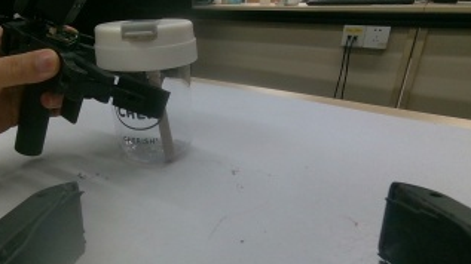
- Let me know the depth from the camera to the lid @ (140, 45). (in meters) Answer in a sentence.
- In camera coordinates, the lid @ (140, 45) has a depth of 0.230 meters.
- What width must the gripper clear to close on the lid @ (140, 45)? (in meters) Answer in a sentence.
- From the image, the width of the lid @ (140, 45) is estimated at 0.033 meters.
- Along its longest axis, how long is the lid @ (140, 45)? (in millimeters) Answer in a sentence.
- Lengthwise, the lid @ (140, 45) comes in at around 76 millimeters.
